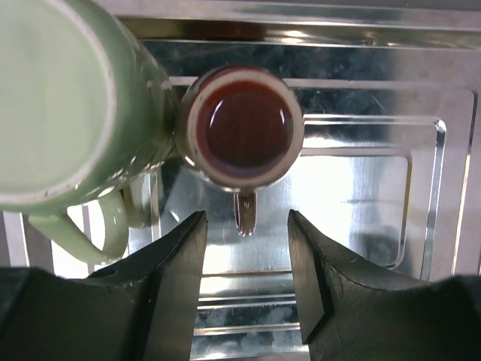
Q: If we drive the gripper forward 9.3 centimeters, do the fingertips go past the point where they'd be even with the metal tray at [361, 189]?
A: yes
Q: The metal tray at [361, 189] is the target. Does the brown mug at [244, 124] need to go farther from the camera or closer to it to reach it? Answer with one word.
A: farther
Q: In image coordinates, is the pale green mug at [52, 98] located right or left of the metal tray at [361, 189]?
A: left
Q: Toward the brown mug at [244, 124]: must the pale green mug at [52, 98] shift left or right in the frame?
A: right
Q: Which way does the metal tray at [361, 189] need to move relative to the camera to reach the pale green mug at [52, 98], farther or closer?
A: closer
